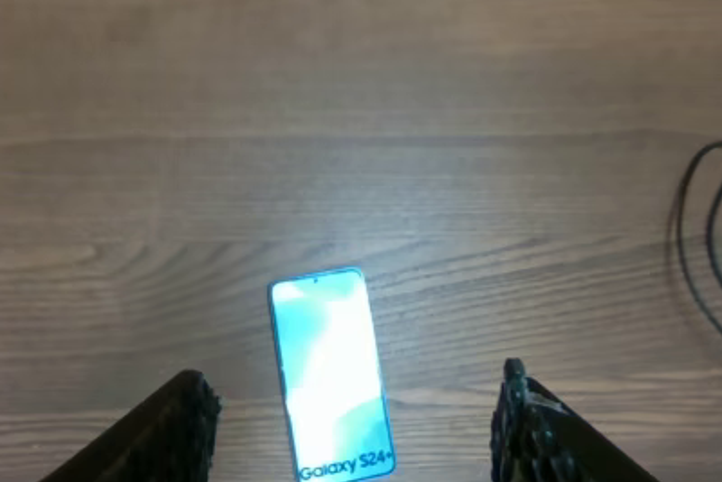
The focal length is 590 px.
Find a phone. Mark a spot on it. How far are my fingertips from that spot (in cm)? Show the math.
Where the fingertips would meet: pixel (356, 402), depth ≈ 9.5 cm
Phone: pixel (318, 302), depth ≈ 46.5 cm
Ahead = object depth - fingertip depth = 46.5 - 9.5 = 37.0 cm
Right of the fingertips ≈ -3.4 cm
Down from the fingertips ≈ 5.1 cm
Distance = sqrt(ahead^2 + right^2 + down^2) = sqrt(37.0^2 + (-3.4)^2 + 5.1^2) = 37.5 cm
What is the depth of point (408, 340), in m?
0.477
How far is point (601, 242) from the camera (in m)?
0.521
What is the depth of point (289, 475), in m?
0.441
